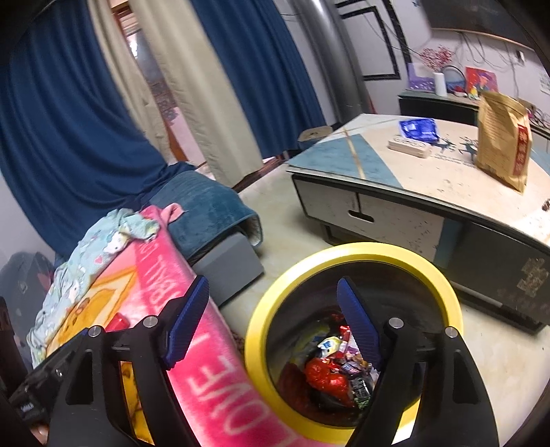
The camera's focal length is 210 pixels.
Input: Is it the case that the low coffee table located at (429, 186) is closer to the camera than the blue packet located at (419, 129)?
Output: yes
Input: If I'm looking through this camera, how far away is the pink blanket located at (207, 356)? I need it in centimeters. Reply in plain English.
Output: The pink blanket located at (207, 356) sits 19.1 cm from the camera.
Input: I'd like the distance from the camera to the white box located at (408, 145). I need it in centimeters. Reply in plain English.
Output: Looking through the camera, the white box located at (408, 145) is about 56.4 cm away.
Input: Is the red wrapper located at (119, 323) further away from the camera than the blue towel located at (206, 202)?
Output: no
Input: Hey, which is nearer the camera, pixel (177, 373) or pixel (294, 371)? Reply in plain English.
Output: Looking at pixel (177, 373) and pixel (294, 371), what sits nearer the lens is pixel (177, 373).
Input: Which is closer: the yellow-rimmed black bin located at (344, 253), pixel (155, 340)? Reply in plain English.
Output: For the yellow-rimmed black bin located at (344, 253) versus pixel (155, 340), closer to the camera is pixel (155, 340).
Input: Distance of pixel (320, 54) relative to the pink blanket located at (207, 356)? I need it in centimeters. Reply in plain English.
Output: Between the pink blanket located at (207, 356) and pixel (320, 54), the distance is 228.2 cm.
